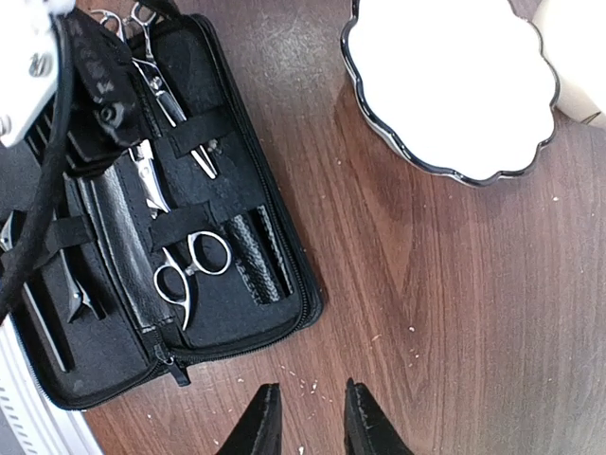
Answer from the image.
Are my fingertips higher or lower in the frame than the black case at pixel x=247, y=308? lower
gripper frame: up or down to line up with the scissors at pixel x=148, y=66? up
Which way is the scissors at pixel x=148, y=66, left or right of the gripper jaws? left
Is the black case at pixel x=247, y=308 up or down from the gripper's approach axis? down
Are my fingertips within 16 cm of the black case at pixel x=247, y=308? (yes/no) yes
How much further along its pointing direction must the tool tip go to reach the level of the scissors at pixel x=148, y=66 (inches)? 5.4 in
